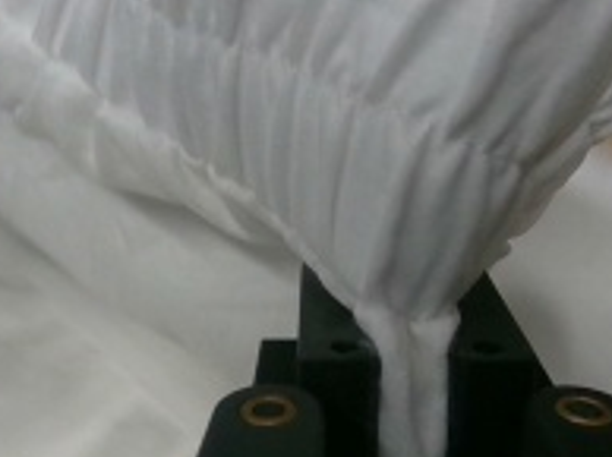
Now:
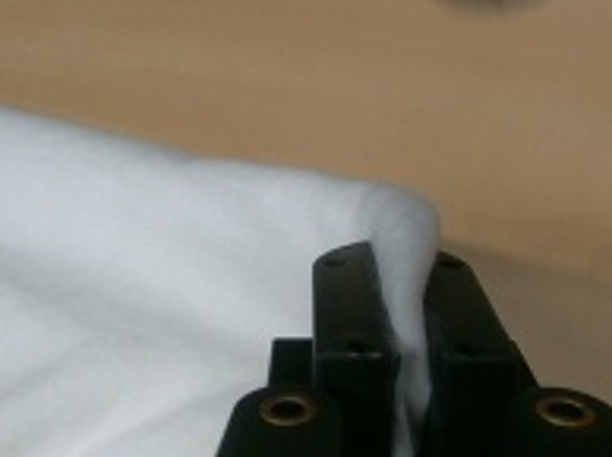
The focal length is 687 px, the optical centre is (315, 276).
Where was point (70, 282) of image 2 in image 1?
hidden
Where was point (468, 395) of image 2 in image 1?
on the gripper
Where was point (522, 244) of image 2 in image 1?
out of view
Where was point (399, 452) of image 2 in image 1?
on the gripper
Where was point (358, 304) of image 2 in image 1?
on the gripper
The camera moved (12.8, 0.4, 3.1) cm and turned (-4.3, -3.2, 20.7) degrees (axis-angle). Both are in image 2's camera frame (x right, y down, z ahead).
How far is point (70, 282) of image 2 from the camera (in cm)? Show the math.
Match in image 1: hidden, so can't triangulate
Depth by eye ≈ 17.5 cm
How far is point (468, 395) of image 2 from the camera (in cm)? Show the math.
Match in image 1: it moves with the camera, so can't triangulate
Depth by eye ≈ 7.8 cm
